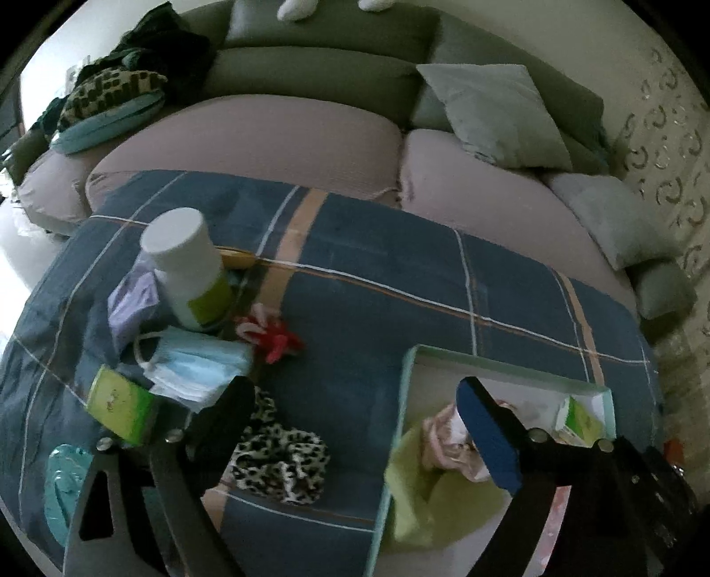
How far back from the lens is the spot at pixel (397, 223)? Measure in meters. Leave out the unit.
0.332
I wonder if the spot at pixel (221, 170) is further away from the camera than the spot at pixel (223, 230).
Yes
Is the spot at pixel (449, 498) or is the spot at pixel (166, 481) the farther one from the camera?
spot at pixel (449, 498)
What distance is the spot at pixel (475, 242) from the camera at? Measure in meters. Leave out the unit.
0.353
What depth does the camera see the spot at pixel (125, 300) at? Measure in meters. Leave out the unit.
0.168
